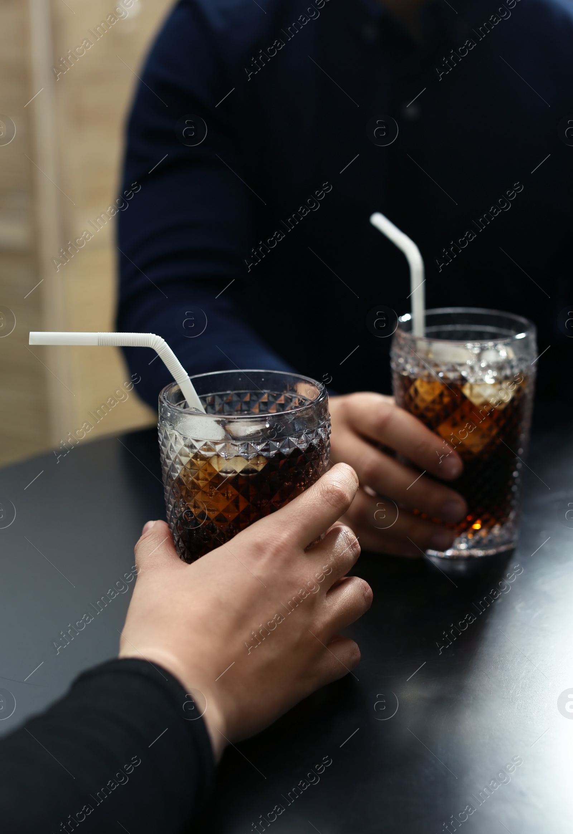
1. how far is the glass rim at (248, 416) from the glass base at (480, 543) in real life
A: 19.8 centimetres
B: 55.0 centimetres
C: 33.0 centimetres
A
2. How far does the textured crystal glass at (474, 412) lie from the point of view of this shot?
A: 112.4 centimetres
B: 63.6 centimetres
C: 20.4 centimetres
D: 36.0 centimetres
B
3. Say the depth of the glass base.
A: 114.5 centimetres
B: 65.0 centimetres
B
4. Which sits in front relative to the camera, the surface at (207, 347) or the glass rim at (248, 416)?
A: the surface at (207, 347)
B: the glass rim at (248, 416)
B
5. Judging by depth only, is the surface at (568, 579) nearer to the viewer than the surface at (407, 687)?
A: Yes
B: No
B
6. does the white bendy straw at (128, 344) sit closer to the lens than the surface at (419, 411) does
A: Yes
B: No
A
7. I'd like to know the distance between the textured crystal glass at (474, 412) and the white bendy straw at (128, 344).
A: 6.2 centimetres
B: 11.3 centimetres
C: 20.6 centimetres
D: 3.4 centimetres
C
